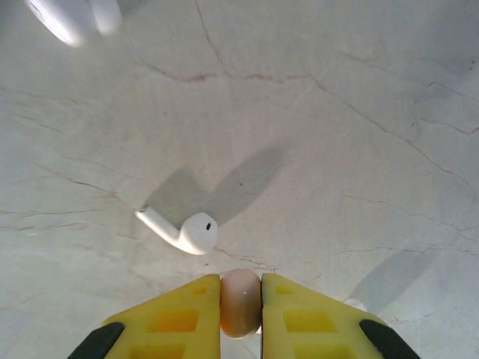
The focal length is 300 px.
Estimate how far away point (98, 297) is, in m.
0.121
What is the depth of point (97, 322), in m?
0.123
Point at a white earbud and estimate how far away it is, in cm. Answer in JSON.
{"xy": [183, 230], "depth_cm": 11.4}
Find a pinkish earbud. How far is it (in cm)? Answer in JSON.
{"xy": [240, 299], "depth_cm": 8.2}
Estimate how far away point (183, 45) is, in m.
0.111
